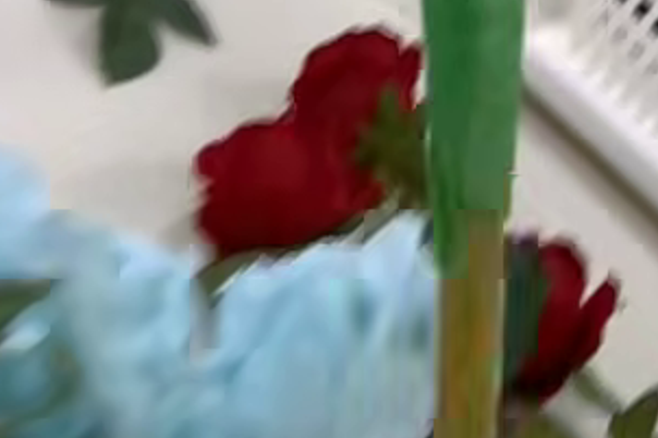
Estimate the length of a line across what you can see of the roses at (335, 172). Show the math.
Actual size ≈ 5.8 cm
Endpoints: (284, 114), (369, 210)
Apparent size = √((369 - 284)² + (210 - 114)²) = 128 px
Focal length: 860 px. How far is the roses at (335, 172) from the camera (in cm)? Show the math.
Distance = focal length × actual size / apparent size = 860 × 5.8 / 128 = 39.0 cm
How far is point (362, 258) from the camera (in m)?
0.244
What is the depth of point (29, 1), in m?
0.430
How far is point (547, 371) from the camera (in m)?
0.416
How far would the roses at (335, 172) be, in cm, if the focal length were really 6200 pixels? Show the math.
Distance = focal length × actual size / apparent size = 6200 × 5.8 / 128 = 280.9 cm
